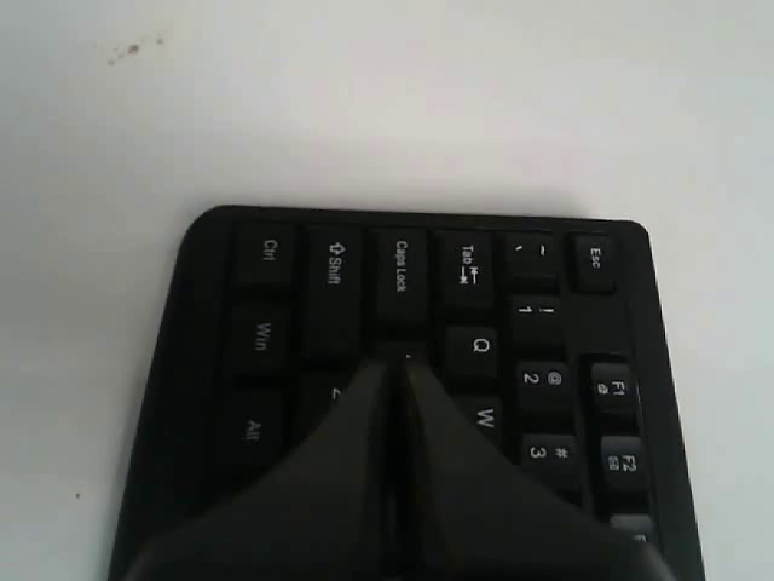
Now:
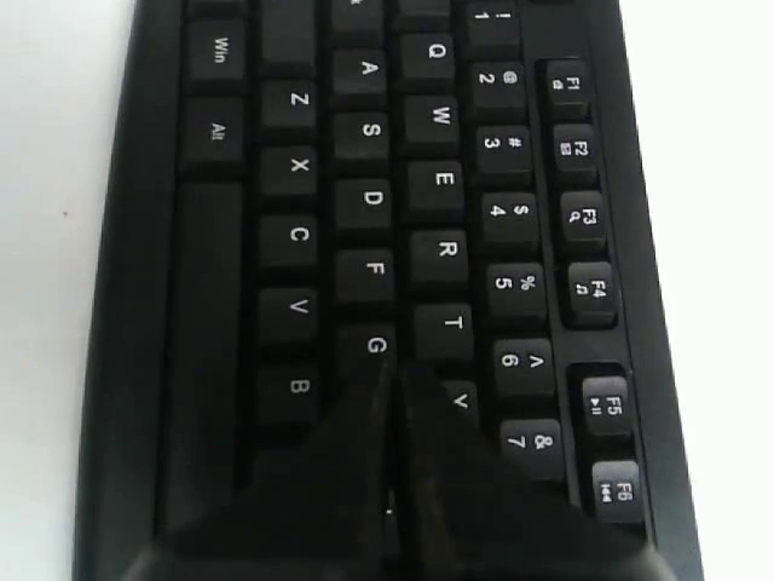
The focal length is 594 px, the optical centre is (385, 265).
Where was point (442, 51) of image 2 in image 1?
[485, 346]
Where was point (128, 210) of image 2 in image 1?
[150, 517]
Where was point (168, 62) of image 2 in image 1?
[206, 345]
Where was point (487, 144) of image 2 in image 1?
[533, 455]
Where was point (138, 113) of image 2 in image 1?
[169, 401]
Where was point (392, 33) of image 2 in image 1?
[435, 322]
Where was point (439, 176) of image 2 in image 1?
hidden
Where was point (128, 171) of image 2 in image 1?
[153, 469]
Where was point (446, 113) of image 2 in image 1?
[490, 416]
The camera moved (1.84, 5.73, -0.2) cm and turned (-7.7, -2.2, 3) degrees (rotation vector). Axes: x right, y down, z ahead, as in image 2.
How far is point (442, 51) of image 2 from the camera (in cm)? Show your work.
In image 1: (485, 346)
Lens distortion: small
Without the rotation = (485, 346) rotated by (7.7, 2.2, -3) degrees = (510, 260)
Parallax in y = 260 - 51 = 209 px
Pixels from centre = 260 - 265 = -5 px
Depth = (focal length * move down - pixels from centre * move ahead) / parallax = (594 * 5.73 - (-5) * (-0.2)) / 209 = (3403.62 - 1) / 209 = 3402.62 / 209 = 16.3 cm
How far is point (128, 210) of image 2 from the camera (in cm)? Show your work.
In image 1: (150, 517)
Lens distortion: small
Without the rotation = (150, 517) rotated by (7.7, 2.2, -3) degrees = (197, 435)
Parallax in y = 435 - 210 = 225 px
Pixels from centre = 435 - 265 = 170 px
Depth = (focal length * move down - pixels from centre * move ahead) / parallax = (594 * 5.73 - 170 * (-0.2)) / 225 = (3403.62 - (-34)) / 225 = 3437.62 / 225 = 15.3 cm
